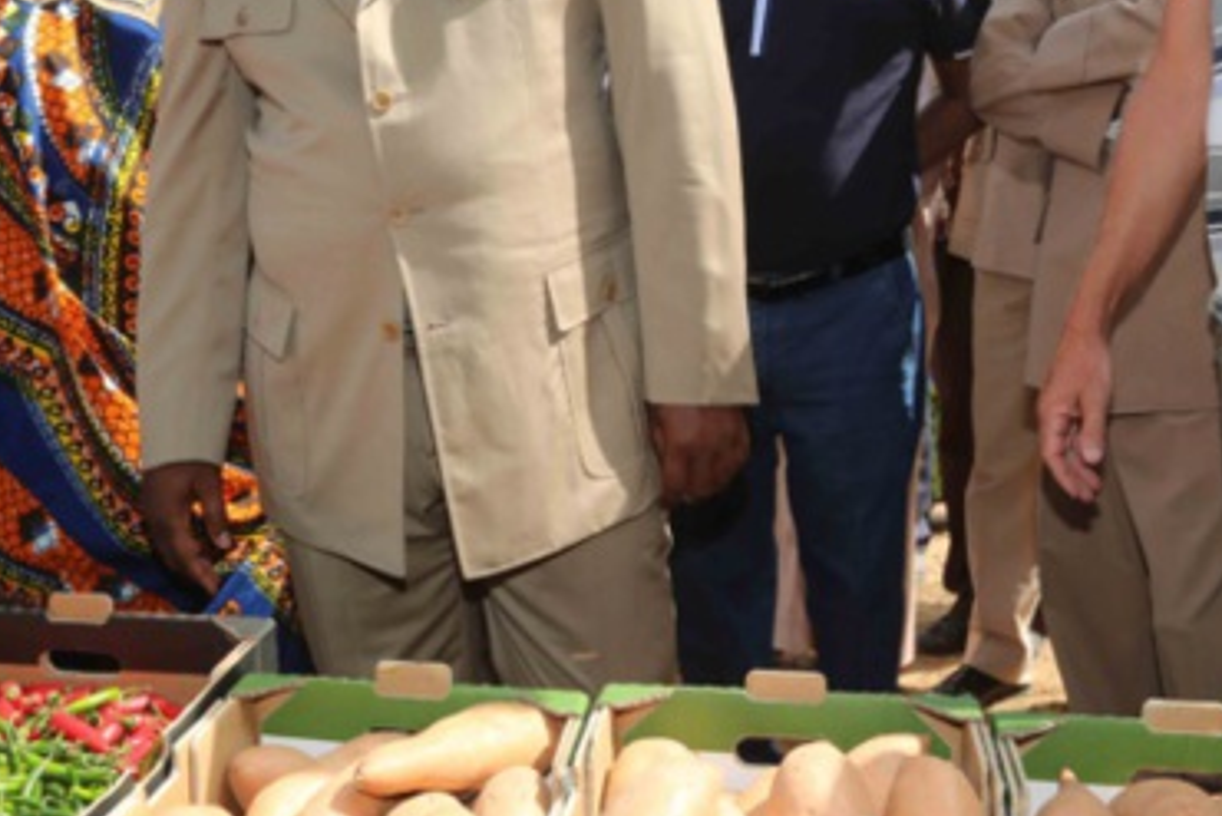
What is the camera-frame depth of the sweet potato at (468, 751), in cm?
178.8
